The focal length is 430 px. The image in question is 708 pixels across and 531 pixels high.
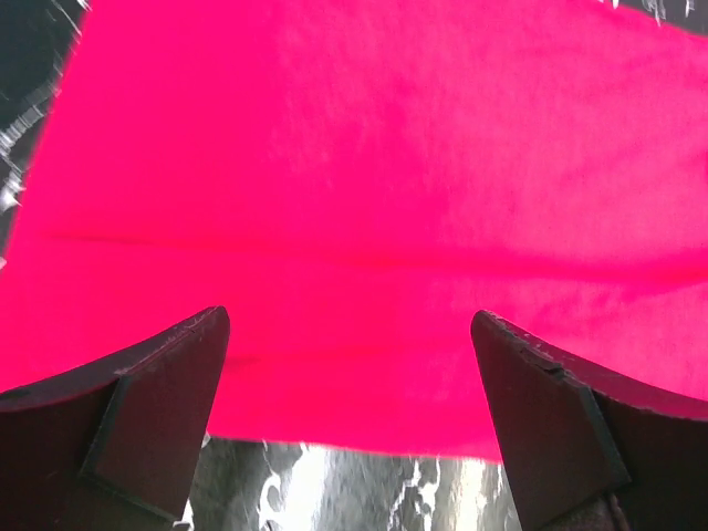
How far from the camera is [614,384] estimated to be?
85 mm

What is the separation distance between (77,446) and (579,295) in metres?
0.262

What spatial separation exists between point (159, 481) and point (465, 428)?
0.171 m

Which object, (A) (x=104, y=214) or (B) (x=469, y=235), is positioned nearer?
(A) (x=104, y=214)

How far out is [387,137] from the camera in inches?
9.70

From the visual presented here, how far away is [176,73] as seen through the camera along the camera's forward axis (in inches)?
8.76

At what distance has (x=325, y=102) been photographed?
0.241 metres

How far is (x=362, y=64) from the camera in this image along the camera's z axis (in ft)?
0.822

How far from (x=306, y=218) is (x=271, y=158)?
0.037 m

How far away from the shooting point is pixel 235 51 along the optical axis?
0.233 metres

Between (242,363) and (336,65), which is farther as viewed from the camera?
(336,65)

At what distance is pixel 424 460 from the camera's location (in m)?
0.225

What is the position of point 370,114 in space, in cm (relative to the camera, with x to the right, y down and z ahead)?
(0.8, -8.9, 24.6)

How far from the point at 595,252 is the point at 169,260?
0.812 ft

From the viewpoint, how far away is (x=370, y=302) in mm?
226

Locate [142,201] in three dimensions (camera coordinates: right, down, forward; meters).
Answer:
(-0.104, -0.033, 0.208)

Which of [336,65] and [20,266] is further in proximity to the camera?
[336,65]
